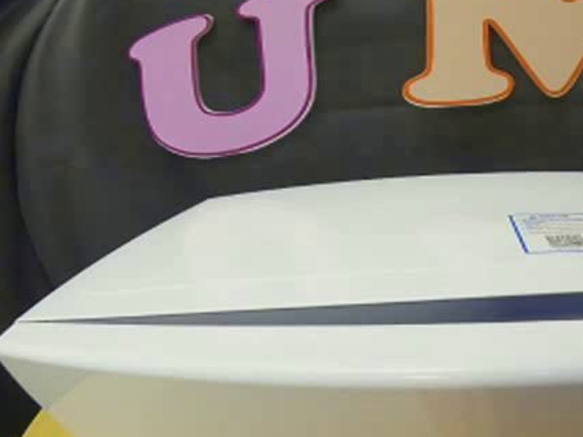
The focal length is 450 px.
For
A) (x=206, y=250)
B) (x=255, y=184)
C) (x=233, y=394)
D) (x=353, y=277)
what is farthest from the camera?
(x=255, y=184)

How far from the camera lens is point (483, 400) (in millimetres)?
100

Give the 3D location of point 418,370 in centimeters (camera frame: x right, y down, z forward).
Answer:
(3.2, 4.5, 10.6)

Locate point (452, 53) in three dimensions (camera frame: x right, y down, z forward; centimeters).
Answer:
(14.7, -20.6, 42.1)

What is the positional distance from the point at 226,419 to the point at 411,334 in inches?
3.06

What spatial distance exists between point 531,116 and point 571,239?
320 mm

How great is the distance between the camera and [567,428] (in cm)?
9.5

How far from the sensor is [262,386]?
12.5 centimetres

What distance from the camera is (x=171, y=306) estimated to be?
0.590 feet

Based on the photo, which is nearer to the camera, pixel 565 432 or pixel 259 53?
pixel 565 432

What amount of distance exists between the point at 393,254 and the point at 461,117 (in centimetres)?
33.4

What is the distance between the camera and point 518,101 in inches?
16.51

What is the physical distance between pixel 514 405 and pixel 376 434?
0.047m

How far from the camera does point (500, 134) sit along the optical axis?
1.449 ft

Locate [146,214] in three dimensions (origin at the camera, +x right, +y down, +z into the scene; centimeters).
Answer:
(-22.7, -1.8, 65.6)

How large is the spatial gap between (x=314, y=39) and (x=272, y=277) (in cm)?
38.9

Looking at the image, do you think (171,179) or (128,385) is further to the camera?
(171,179)

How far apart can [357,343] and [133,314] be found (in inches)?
4.29

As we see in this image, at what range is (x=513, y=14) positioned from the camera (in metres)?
0.381

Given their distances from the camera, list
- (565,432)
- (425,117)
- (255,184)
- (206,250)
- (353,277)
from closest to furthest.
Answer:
(565,432)
(353,277)
(206,250)
(425,117)
(255,184)

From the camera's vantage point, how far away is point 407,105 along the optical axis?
467 millimetres

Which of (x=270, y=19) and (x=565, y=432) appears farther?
(x=270, y=19)

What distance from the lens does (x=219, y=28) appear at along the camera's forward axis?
517 mm
